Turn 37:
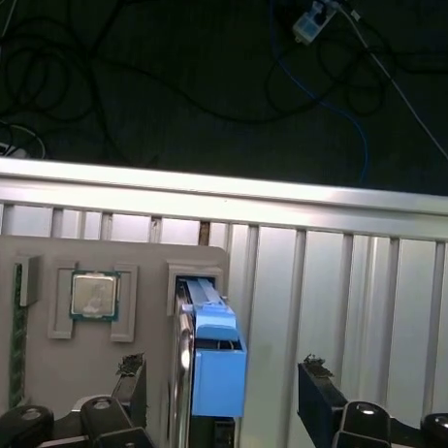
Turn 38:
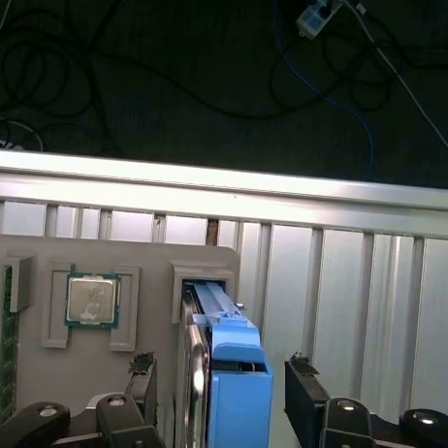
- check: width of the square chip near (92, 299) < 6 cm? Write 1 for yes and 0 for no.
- 1
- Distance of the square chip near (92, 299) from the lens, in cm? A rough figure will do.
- 26 cm
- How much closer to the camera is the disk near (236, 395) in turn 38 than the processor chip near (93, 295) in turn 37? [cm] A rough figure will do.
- 16 cm
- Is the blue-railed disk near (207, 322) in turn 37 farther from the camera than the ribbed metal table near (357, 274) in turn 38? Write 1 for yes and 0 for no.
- 0
